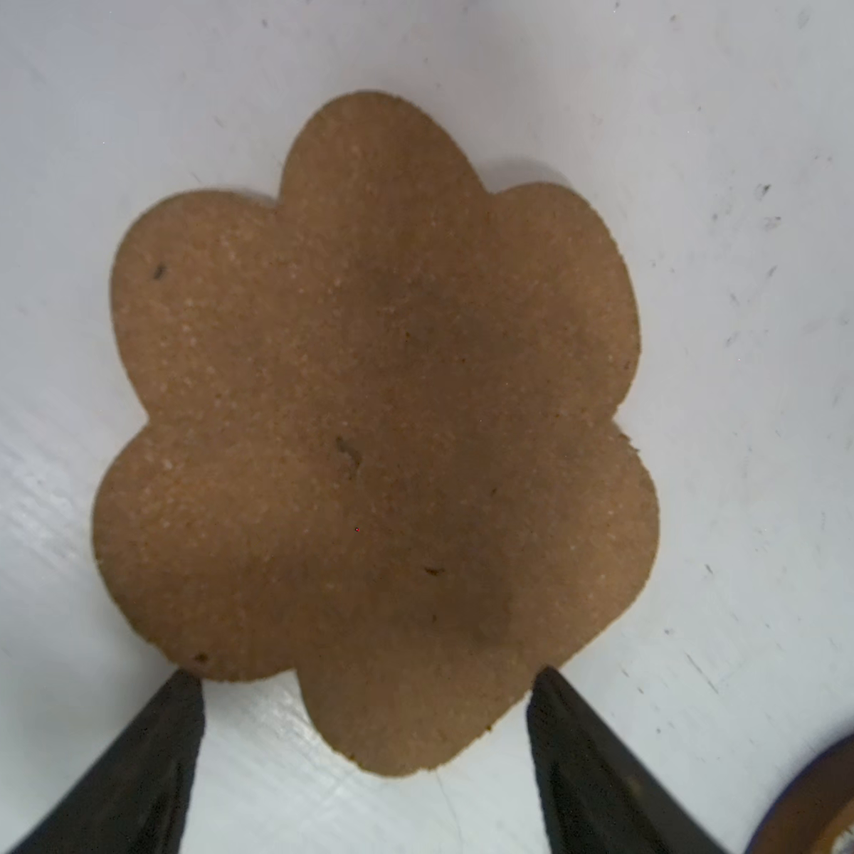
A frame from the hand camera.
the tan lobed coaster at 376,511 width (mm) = 129
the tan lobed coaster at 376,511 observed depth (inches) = 3.8
